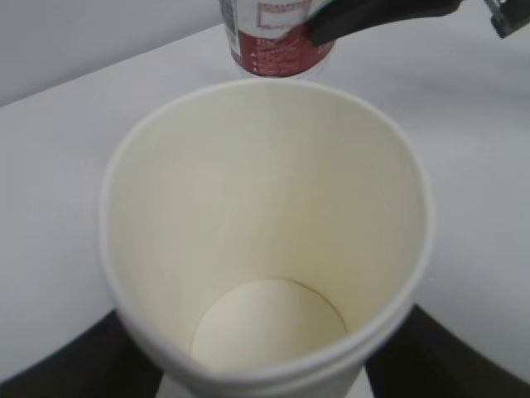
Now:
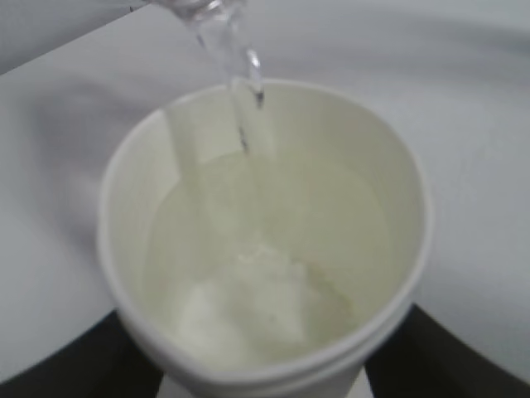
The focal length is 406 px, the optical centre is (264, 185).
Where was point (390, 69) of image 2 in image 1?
[485, 106]
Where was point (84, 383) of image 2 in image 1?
on the gripper
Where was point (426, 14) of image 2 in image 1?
[526, 55]
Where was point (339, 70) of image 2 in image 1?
[431, 100]
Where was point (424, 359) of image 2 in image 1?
on the gripper
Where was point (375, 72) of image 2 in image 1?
[469, 107]
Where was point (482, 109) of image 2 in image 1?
out of view
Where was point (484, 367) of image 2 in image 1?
on the gripper
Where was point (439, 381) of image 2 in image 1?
on the gripper
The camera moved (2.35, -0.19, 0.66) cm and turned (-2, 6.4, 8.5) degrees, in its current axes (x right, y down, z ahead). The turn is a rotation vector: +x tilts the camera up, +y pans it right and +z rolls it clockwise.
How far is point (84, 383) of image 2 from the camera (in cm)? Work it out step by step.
Same point in image 1: it moves with the camera, so can't triangulate
Depth by eye ≈ 6.8 cm
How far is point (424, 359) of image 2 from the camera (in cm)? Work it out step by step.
Same point in image 1: it moves with the camera, so can't triangulate
Depth by eye ≈ 7.9 cm
